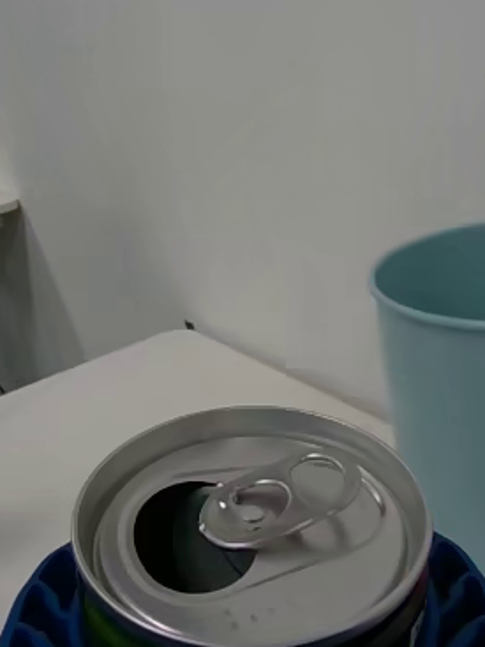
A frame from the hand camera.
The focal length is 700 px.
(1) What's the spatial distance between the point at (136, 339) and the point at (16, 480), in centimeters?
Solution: ~54.4cm.
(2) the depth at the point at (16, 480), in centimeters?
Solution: ~66.9cm.
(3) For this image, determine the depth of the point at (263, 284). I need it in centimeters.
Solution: ~78.0cm.
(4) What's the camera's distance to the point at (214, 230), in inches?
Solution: ~32.9in.
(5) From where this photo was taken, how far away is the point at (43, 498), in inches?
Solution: ~24.9in.
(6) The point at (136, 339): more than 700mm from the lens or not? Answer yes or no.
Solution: Yes.
